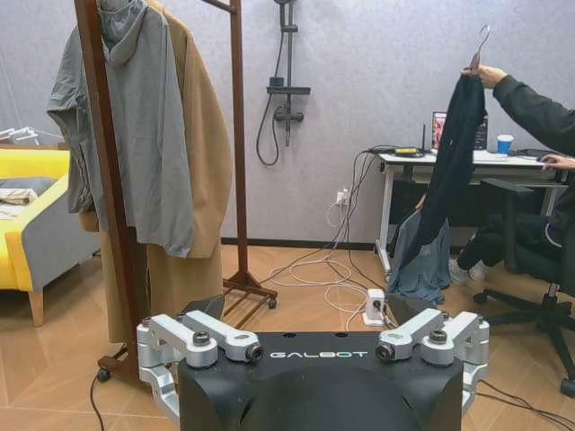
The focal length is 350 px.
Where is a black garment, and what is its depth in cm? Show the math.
Position in the image: (465, 112)
Endpoints: (434, 170), (469, 180)
Size in pixels = √((469 - 434)² + (180 - 170)²) = 36 px
Actual size ≈ 13.2 cm
Depth = focal length · actual size / size in pixels = 350 · 13.2 / 36 = 128.3 cm
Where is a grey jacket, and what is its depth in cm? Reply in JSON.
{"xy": [424, 277], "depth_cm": 192.3}
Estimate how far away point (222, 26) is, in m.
2.195
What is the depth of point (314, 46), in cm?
219.6
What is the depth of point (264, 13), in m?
2.157
